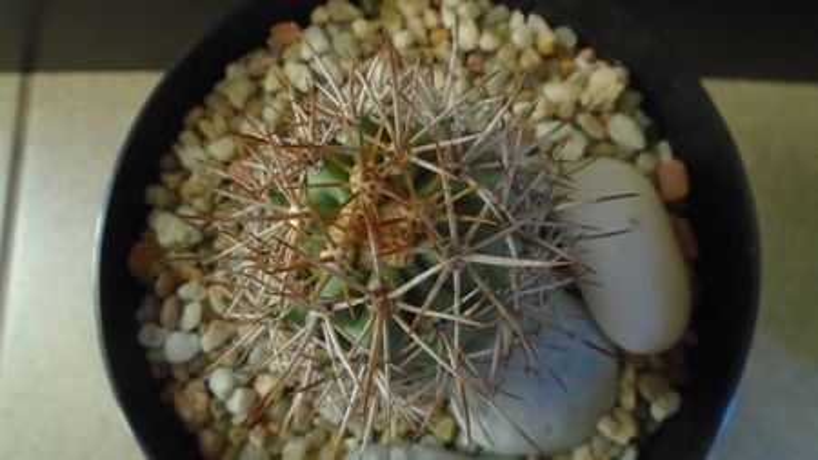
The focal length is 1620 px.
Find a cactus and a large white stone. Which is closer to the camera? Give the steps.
Cactus: at (388, 240), depth ~ 27.8 cm
Large white stone: at (629, 259), depth ~ 36.1 cm
Compare the depths: 27.8 < 36.1
Answer: cactus
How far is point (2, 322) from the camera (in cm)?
42.5
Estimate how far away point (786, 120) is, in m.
0.423
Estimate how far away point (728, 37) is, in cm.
41.4
